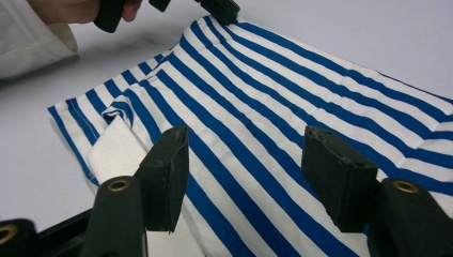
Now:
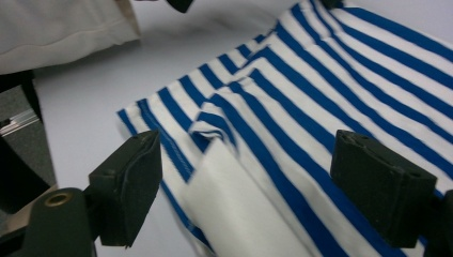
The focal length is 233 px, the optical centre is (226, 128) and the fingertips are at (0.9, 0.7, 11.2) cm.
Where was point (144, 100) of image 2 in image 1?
[73, 99]
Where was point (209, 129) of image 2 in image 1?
[113, 110]
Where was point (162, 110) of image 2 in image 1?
[87, 105]
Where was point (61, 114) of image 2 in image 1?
[3, 117]
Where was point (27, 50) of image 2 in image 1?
out of view
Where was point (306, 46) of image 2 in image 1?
[199, 50]
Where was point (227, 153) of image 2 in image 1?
[123, 124]
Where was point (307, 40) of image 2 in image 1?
[200, 46]
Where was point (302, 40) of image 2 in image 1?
[197, 46]
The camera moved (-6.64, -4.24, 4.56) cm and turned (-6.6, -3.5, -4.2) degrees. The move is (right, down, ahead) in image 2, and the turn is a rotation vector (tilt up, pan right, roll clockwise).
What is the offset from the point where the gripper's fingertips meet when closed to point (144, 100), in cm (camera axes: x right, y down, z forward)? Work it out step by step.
Match in image 1: (73, 99)
Lens distortion: small
Without the rotation = (73, 99) rotated by (6.6, 3.5, 4.2) degrees = (93, 62)
Shift in x = 93 - 144 = -51 px
Pixels from centre = 93 - 226 = -133 px
Depth = (focal length × move right - pixels from centre × move ahead) / shift = (233 × (-6.64) - (-133) × 4.56) / (-51) = (-1547.12 - (-606.48)) / (-51) = -940.64 / (-51) = 18.4 cm
Right of the camera = (x - centre x) × depth / focal length = (144 - 226) × 18.4 / 233 = -6.5 cm
Down from the camera = (y - centre y) × depth / focal length = (100 - 128) × 18.4 / 233 = -2.2 cm
Offset = (right, down, depth) - fingertips = (-6.5, -2.2, 18.4) - (0.9, 0.7, 11.2) = (-7.4, -2.9, 7.2) cm
Between the fingers? no
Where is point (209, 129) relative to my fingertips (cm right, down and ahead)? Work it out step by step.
Match in image 1: (113, 110)
Lens distortion: small
Without the rotation = (113, 110) rotated by (6.6, 3.5, 4.2) degrees = (131, 76)
Shift in x = 131 - 209 = -78 px
Pixels from centre = 131 - 226 = -95 px
Depth = (focal length × move right - pixels from centre × move ahead) / shift = (233 × (-6.64) - (-95) × 4.56) / (-78) = (-1547.12 - (-433.2)) / (-78) = -1113.92 / (-78) = 14.3 cm
Right of the camera = (x - centre x) × depth / focal length = (209 - 226) × 14.3 / 233 = -1.0 cm
Down from the camera = (y - centre y) × depth / focal length = (129 - 128) × 14.3 / 233 = 0.1 cm
Offset = (right, down, depth) - fingertips = (-1.0, 0.1, 14.3) - (0.9, 0.7, 11.2) = (-1.9, -0.6, 3.1) cm
Between the fingers? no
